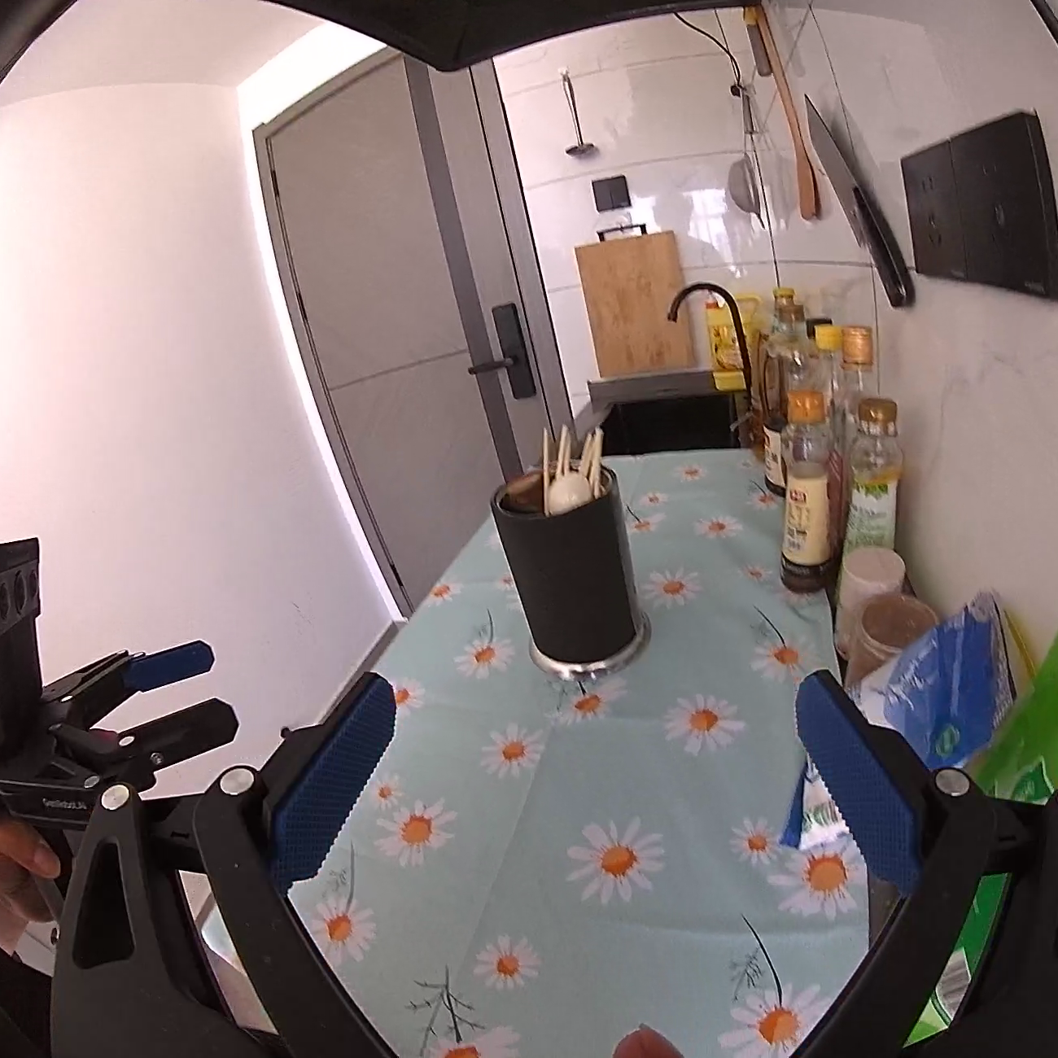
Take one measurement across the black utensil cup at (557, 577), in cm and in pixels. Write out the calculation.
Physical size ≈ 9.8 cm
Opposite edges: (516, 586), (630, 563)
Apparent size = √((630 − 516)² + (586 − 563)²) = 116 px
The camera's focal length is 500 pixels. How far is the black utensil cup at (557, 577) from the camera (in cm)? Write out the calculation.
Depth = focal length × physical size ÷ apparent size = 500 × 9.8 ÷ 116 = 42.2 cm
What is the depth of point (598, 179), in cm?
100.7
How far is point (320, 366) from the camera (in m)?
1.468
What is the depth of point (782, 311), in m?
0.553
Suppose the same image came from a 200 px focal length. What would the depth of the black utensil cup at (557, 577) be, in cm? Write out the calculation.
Depth = focal length × physical size ÷ apparent size = 200 × 9.8 ÷ 116 = 16.9 cm
